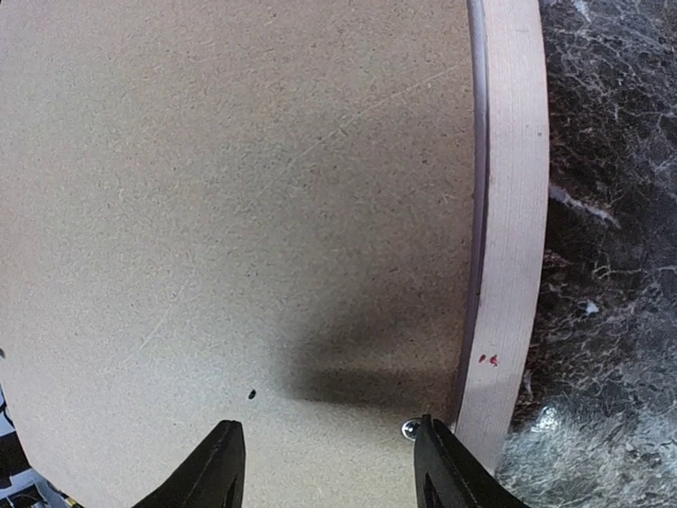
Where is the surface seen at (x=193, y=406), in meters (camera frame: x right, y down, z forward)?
(-0.053, 0.059, 0.126)

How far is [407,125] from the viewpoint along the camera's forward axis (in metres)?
0.09

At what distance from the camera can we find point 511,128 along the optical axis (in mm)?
87

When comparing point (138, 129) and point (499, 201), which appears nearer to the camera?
point (499, 201)

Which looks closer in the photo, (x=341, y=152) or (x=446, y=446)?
(x=446, y=446)

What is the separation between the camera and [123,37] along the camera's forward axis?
11.5 centimetres

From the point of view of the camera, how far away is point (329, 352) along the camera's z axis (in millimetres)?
107

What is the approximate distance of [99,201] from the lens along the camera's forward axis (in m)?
0.13

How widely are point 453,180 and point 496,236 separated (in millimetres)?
19

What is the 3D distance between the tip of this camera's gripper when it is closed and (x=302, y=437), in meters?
0.03

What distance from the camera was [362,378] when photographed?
0.11 metres

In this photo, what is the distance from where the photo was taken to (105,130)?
121 millimetres

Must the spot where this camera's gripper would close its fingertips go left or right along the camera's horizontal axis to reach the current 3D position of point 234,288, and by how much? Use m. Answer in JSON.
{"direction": "left", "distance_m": 0.031}

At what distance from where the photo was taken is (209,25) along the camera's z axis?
0.342 ft

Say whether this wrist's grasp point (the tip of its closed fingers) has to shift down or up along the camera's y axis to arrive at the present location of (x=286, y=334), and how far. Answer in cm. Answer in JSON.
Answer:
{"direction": "up", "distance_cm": 2.7}

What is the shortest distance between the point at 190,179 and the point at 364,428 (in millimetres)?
99

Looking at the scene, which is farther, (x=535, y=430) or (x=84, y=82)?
(x=84, y=82)

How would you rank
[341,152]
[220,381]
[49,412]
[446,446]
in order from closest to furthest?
1. [446,446]
2. [341,152]
3. [220,381]
4. [49,412]

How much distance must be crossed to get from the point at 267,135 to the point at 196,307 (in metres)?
0.06

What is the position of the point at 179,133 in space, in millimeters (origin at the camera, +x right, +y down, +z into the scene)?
(-51, -41, 112)

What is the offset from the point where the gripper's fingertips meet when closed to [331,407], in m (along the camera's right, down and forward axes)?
(0.000, -0.002, 0.016)

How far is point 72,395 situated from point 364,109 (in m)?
0.19

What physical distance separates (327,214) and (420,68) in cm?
5.0

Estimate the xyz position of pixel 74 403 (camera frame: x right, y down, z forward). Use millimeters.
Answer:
(-137, 80, 150)

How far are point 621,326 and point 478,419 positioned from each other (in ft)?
0.18

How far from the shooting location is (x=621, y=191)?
8.2cm

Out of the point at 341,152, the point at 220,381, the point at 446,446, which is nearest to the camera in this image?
the point at 446,446
